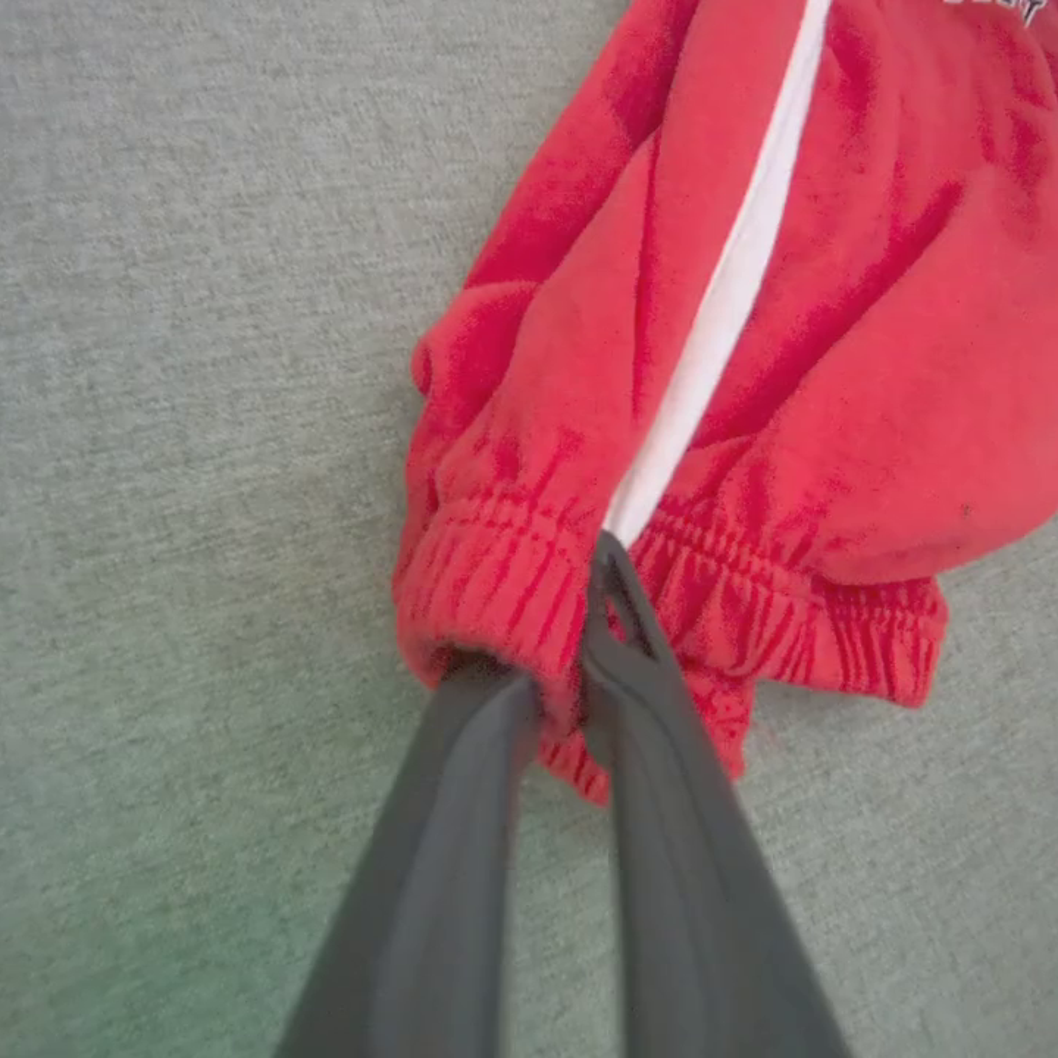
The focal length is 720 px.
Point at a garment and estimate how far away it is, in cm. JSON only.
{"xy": [998, 188], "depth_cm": 16.3}
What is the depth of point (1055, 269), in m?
0.155
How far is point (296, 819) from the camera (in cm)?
10.6
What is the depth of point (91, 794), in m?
0.099
